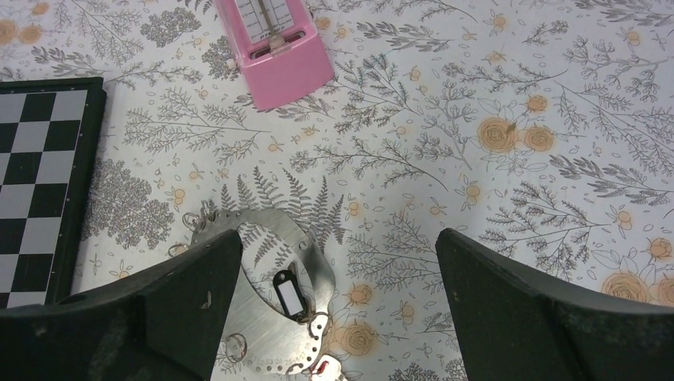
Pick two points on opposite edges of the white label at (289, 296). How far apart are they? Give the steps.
Actual size ≈ 3.0 cm
Endpoints: (283, 282), (297, 313)
Apparent size = sqrt((297 - 283)^2 + (313 - 282)^2) = 34 px
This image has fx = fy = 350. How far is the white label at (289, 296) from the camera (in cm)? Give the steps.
Depth = focal length * actual size / apparent size = 350 * 3.0 / 34 = 30.9 cm
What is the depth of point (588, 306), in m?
0.065
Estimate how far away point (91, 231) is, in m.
0.353
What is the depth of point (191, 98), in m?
0.386
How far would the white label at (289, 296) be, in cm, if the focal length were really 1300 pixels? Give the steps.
Depth = focal length * actual size / apparent size = 1300 * 3.0 / 34 = 114.7 cm
